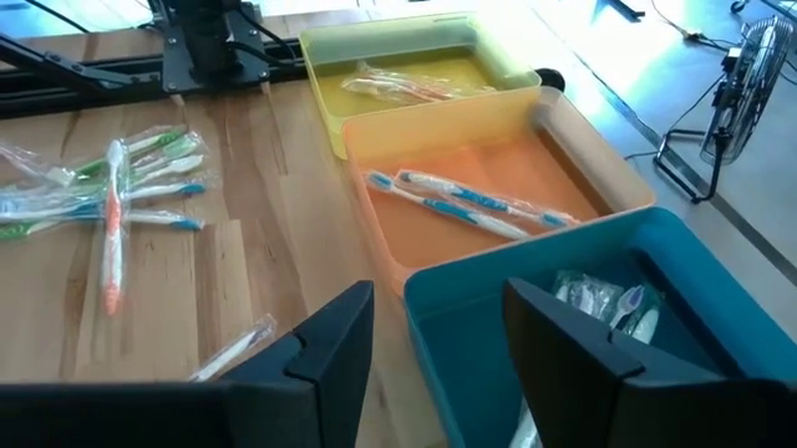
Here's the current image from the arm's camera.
Which way must you shift to be aligned with the orange tray located at 511,142: left or right? Answer: Should be right.
How far must the end effector move forward until its tips are level with the orange tray located at 511,142? Answer: Approx. 396 millimetres.
How much farther forward along the gripper's axis is the toothbrush located at 380,181 than the fingertips? Answer: Approx. 312 millimetres.
If you want to line up with the toothbrush located at 380,181, is it a left or a right move? Answer: Should be left.
